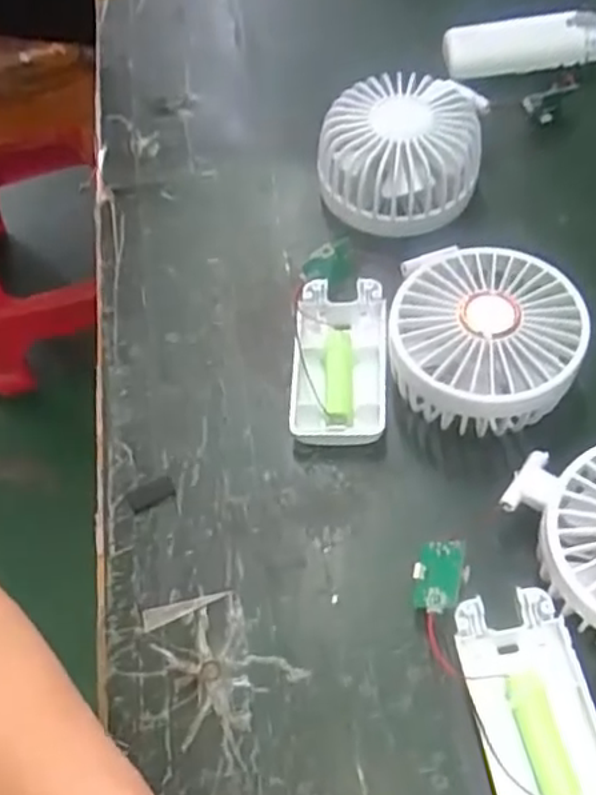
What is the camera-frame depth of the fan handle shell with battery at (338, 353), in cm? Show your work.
Edges: (325, 279), (325, 447)
Physical size across the line of sight ≈ 8.4 cm
Apparent size = 447 − 279 = 168 px
Focal length ≈ 780 px
Distance = focal length × physical size / apparent size = 780 × 8.4 / 168 = 39.0 cm
